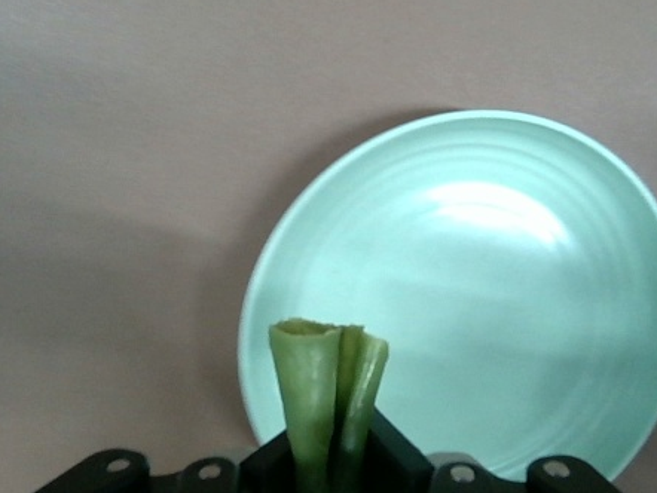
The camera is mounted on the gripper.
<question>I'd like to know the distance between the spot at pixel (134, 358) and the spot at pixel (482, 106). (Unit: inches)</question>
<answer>around 7.4 inches</answer>
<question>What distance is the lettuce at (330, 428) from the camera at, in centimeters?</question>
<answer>around 13.3 centimeters</answer>
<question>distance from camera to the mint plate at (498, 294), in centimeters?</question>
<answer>around 25.7 centimeters</answer>
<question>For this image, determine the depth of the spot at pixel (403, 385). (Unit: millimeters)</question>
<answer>around 262 millimeters</answer>
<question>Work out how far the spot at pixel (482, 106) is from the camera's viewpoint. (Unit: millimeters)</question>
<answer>around 248 millimeters</answer>
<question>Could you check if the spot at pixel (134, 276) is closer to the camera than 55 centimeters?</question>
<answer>yes</answer>
